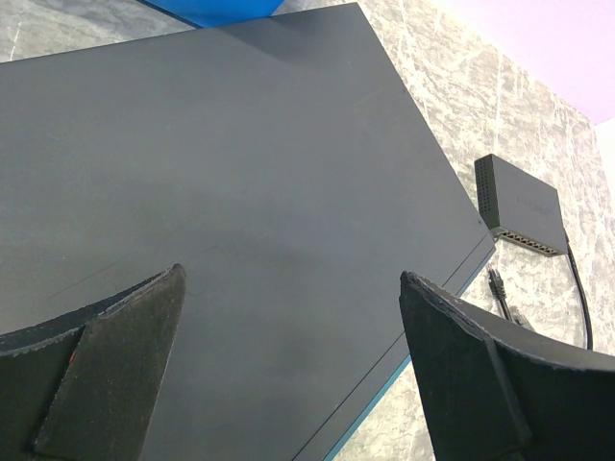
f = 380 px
The distance from the camera to the spot at [519, 279] is 48 cm.
Looking through the camera, the spot at [265, 403] is about 22 cm away.
The spot at [599, 120] is at a depth of 79 cm.
From the viewpoint of this photo, the spot at [241, 340] is 22 cm away.
From where the picture was taken, the spot at [336, 39] is about 34 cm away.
In this photo, of the spot at [216, 134] and the spot at [532, 103], the more distant one is the spot at [532, 103].
